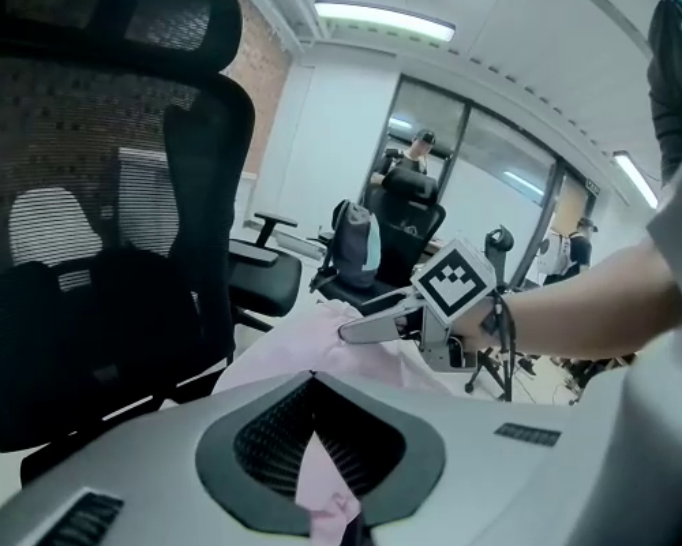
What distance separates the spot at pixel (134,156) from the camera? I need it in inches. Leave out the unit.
6.3

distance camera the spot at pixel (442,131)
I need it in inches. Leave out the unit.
87.4

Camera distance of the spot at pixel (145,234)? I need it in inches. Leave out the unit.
7.8

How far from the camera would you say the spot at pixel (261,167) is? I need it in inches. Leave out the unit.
93.1

